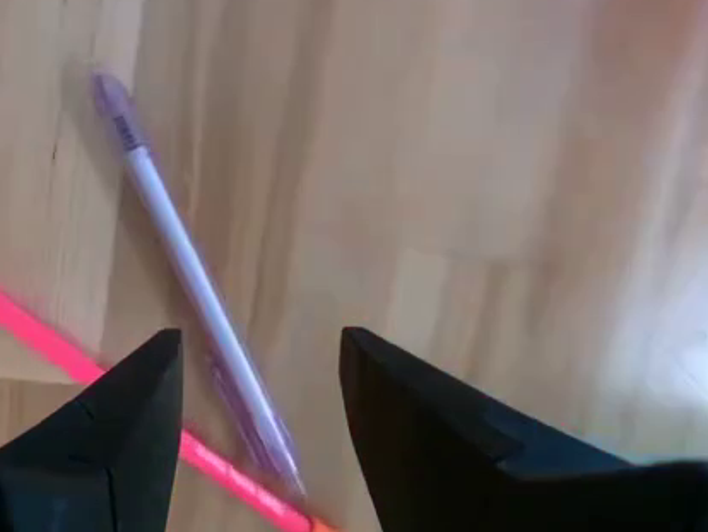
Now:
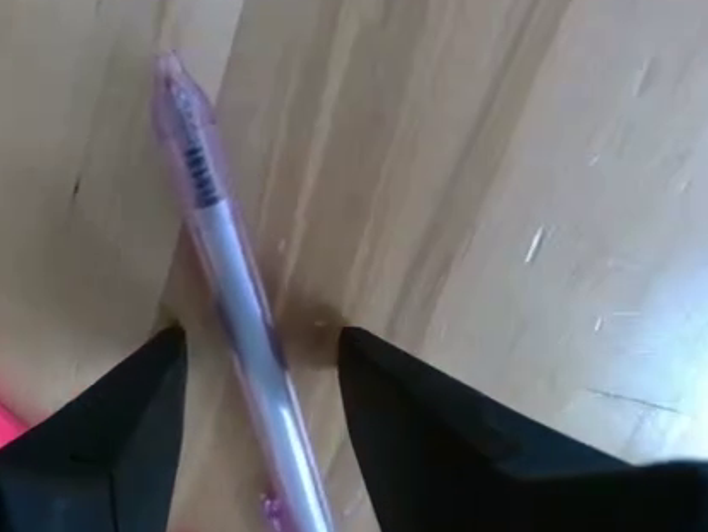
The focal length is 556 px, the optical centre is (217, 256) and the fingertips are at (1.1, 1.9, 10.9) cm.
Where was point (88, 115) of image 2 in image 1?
[55, 110]
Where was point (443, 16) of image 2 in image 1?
[258, 28]
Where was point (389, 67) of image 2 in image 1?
[231, 61]
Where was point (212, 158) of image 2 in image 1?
[133, 122]
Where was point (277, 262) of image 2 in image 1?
[184, 187]
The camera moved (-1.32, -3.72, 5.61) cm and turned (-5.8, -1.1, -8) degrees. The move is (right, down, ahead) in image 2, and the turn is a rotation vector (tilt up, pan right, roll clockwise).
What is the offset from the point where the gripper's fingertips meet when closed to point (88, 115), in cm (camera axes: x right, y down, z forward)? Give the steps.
Match in image 1: (55, 110)
Lens distortion: small
With the camera's turn undone = (55, 110) rotated by (5.8, 1.1, 8) degrees = (88, 28)
Disparity in y = 28 - 115 = -87 px
Pixels from centre = 28 - 256 = -228 px
Depth = (focal length * move down - pixels from centre * move ahead) / disparity = (556 * (-3.72) - (-228) * 5.61) / (-87) = (-2068.32 - (-1279.08)) / (-87) = -789.24 / (-87) = 9.1 cm
Right of the camera = (x - centre x) * depth / focal length = (88 - 217) * 9.1 / 556 = -2.1 cm
Down from the camera = (y - centre y) * depth / focal length = (115 - 256) * 9.1 / 556 = -2.3 cm
Offset = (right, down, depth) - fingertips = (-2.1, -2.3, 9.1) - (1.1, 1.9, 10.9) = (-3.2, -4.2, -1.8) cm
Would closing now pinch that exact spot? no
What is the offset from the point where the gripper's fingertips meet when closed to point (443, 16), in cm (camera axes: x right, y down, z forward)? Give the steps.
Match in image 1: (258, 28)
Lens distortion: small
With the camera's turn undone = (258, 28) rotated by (5.8, 1.1, 8) degrees = (308, -32)
Disparity in x = 308 - 443 = -135 px
Pixels from centre = 308 - 217 = 91 px
Depth = (focal length * move right - pixels from centre * move ahead) / disparity = (556 * (-1.32) - 91 * 5.61) / (-135) = (-733.92 - 510.51) / (-135) = -1244.43 / (-135) = 9.2 cm
Right of the camera = (x - centre x) * depth / focal length = (443 - 217) * 9.2 / 556 = 3.7 cm
Down from the camera = (y - centre y) * depth / focal length = (16 - 256) * 9.2 / 556 = -4.0 cm
Offset = (right, down, depth) - fingertips = (3.7, -4.0, 9.2) - (1.1, 1.9, 10.9) = (2.6, -5.9, -1.7) cm
Would closing now pinch that exact spot? no
